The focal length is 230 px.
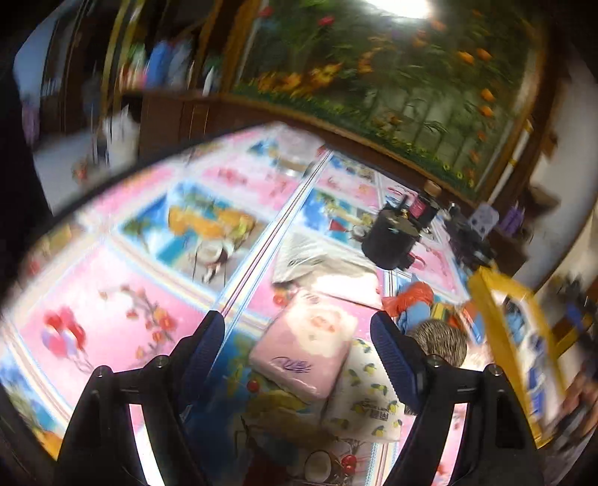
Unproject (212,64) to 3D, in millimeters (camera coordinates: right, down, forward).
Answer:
(-553, -1208, 1035)

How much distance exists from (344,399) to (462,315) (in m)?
0.175

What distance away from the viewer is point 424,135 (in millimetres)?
1117

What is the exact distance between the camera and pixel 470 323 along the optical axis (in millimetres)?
194

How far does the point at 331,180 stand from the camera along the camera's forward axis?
1.445 ft

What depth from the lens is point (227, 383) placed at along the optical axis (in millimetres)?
129

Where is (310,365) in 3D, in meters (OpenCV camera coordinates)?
(0.008, 0.072, 0.132)

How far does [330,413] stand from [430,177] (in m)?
1.405

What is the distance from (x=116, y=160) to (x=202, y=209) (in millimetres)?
1825

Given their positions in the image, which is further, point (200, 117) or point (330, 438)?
point (200, 117)

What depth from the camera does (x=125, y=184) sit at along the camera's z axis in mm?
222

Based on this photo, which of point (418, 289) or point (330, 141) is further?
point (330, 141)

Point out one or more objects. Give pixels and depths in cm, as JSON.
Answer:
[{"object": "flower mural", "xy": [392, 75], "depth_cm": 93.5}, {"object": "table", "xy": [112, 284], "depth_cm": 14.0}]

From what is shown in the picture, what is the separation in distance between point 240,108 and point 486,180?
1642mm

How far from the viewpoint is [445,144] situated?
43.58 inches

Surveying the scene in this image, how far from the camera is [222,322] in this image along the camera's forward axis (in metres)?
0.111

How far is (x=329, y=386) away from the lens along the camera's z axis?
0.124m

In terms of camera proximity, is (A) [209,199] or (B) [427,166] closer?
(A) [209,199]
